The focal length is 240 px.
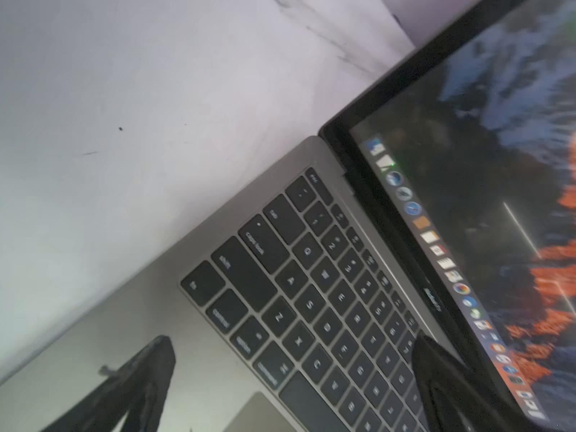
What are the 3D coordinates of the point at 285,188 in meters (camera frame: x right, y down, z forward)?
(-0.001, -0.016, 0.150)

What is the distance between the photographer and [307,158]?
0.157 meters

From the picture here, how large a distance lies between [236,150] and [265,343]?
4.24 inches

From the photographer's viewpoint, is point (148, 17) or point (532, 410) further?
point (532, 410)

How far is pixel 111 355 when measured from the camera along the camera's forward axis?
114 mm

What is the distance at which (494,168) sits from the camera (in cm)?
12.0

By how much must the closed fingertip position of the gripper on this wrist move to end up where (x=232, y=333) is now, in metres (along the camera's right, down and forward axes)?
(-0.034, 0.010, 0.037)

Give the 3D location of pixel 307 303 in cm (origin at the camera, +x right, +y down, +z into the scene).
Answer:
(1.2, 5.0, 14.9)

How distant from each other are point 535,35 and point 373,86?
0.212 feet

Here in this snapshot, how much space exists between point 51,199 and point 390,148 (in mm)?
176

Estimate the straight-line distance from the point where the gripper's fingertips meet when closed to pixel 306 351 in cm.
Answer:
5.8

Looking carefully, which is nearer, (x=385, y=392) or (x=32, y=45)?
(x=32, y=45)

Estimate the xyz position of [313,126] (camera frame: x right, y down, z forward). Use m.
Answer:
(0.018, -0.060, 0.172)

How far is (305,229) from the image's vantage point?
15.3cm

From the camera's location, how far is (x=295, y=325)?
0.145 m

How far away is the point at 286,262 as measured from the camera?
147mm

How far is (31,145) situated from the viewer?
11.6 centimetres

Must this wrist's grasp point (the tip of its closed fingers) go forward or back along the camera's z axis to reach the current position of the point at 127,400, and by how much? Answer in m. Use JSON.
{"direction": "back", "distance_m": 0.027}

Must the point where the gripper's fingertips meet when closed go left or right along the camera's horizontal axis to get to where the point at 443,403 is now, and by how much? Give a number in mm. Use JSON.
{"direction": "right", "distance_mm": 50}

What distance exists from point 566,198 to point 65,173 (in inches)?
9.44

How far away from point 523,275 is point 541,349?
0.062 metres

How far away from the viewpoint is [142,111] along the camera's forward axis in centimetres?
13.4

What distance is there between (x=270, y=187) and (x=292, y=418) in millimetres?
126

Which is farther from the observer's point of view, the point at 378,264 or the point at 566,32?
the point at 378,264

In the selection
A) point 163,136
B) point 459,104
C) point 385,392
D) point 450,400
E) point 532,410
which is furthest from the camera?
point 532,410

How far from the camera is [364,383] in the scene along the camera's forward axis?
0.523 ft

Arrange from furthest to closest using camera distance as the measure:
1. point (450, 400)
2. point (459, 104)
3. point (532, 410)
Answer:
point (532, 410) > point (459, 104) > point (450, 400)
